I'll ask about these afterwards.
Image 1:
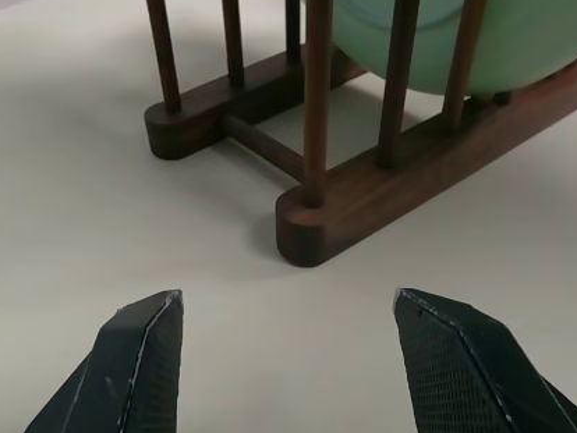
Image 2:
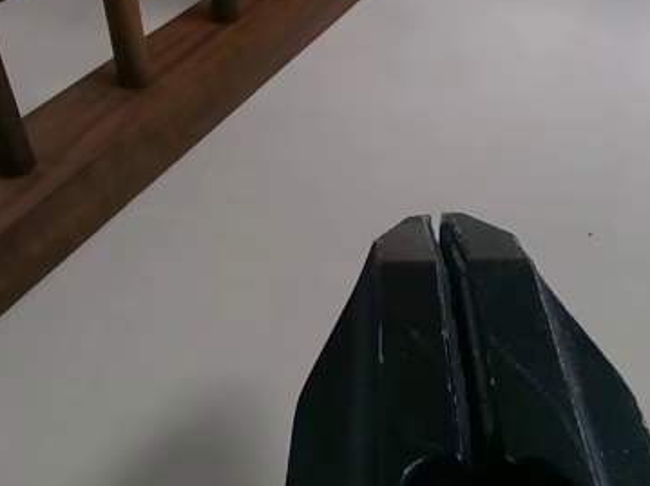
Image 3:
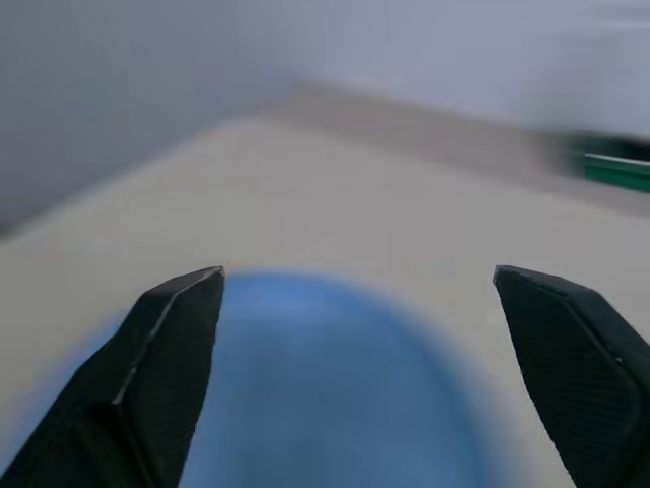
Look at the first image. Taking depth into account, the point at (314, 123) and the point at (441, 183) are 7.7 cm apart.
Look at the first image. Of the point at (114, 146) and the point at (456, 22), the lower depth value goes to the point at (456, 22).
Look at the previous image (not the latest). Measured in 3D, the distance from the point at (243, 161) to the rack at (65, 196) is 4.7 cm.
